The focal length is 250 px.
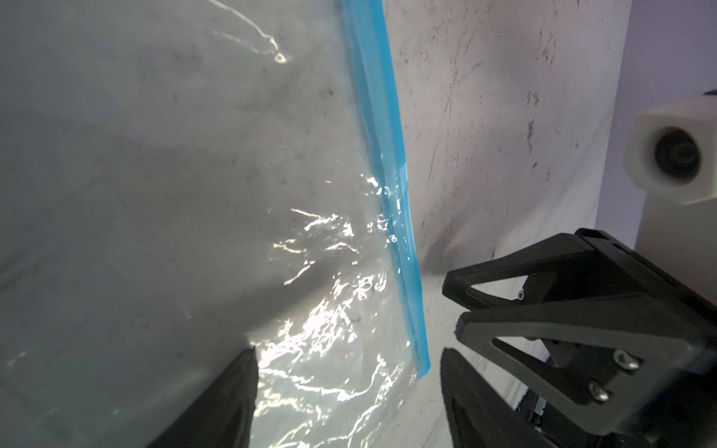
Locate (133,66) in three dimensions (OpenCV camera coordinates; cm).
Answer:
(-5.7, -3.8, 6.5)

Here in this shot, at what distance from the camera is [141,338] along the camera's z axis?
2.96 inches

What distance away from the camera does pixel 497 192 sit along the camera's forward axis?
20.3 cm

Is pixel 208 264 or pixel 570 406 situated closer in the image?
pixel 208 264

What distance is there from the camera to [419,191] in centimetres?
14.3

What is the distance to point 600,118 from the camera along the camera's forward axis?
368 millimetres

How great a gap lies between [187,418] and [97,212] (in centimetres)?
5.5

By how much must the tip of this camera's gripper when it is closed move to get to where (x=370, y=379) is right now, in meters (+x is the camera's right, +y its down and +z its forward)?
(0.011, 0.033, 0.049)

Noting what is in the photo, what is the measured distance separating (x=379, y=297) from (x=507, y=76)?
0.574 feet

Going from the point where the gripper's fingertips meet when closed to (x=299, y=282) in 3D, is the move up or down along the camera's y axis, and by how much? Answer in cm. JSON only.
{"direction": "up", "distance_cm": 2.7}

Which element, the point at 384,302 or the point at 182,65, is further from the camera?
the point at 384,302

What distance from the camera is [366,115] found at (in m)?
0.112

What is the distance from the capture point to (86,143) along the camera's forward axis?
0.062m

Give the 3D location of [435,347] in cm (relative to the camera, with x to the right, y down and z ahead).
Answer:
(6.0, 8.5, 18.1)

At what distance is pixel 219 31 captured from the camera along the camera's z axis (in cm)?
7.5

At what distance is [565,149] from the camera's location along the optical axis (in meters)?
0.293

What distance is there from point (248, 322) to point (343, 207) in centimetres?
5.7

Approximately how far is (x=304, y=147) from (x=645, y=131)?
0.142m

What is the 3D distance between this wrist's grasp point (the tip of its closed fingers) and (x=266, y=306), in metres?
0.038

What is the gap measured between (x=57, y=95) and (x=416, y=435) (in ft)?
0.802

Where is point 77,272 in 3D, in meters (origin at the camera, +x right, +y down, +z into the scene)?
(-0.071, 0.012, 0.065)

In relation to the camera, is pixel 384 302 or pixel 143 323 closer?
pixel 143 323

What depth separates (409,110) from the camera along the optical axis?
0.421 feet

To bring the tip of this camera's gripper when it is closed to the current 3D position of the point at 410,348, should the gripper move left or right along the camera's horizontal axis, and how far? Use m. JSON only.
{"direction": "right", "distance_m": 0.038}

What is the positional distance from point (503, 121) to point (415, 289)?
0.139 meters

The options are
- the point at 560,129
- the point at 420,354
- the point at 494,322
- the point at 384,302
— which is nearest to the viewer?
the point at 494,322

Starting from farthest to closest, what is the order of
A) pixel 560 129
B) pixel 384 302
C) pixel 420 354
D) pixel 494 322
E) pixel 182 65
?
pixel 560 129, pixel 420 354, pixel 384 302, pixel 494 322, pixel 182 65
